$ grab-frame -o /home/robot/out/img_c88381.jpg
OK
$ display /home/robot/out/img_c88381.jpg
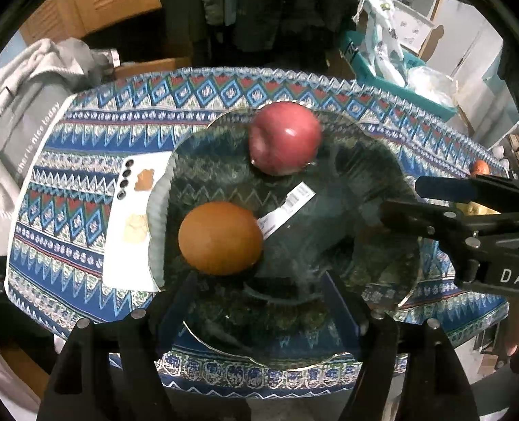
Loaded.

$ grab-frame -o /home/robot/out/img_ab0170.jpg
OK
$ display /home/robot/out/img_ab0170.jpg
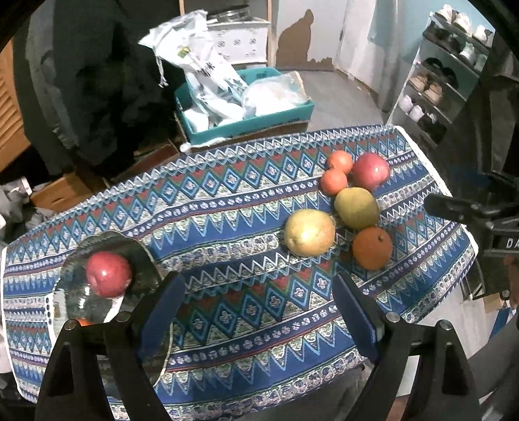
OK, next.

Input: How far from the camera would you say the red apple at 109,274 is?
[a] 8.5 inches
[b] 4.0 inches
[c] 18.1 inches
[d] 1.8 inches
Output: a
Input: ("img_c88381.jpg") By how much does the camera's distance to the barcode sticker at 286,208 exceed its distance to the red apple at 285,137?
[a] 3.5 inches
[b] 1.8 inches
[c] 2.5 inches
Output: b
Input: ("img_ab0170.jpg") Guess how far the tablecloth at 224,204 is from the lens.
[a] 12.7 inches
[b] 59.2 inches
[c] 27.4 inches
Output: a
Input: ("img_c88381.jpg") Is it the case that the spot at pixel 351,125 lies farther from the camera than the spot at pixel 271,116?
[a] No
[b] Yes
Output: b
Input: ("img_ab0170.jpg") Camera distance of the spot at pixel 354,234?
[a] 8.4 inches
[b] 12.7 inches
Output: b
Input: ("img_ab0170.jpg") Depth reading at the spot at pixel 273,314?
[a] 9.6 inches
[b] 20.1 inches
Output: a
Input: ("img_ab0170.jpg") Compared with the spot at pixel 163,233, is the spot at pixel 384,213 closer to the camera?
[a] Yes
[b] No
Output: b
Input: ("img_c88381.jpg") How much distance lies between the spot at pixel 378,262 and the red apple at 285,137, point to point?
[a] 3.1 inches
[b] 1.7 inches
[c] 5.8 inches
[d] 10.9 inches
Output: c
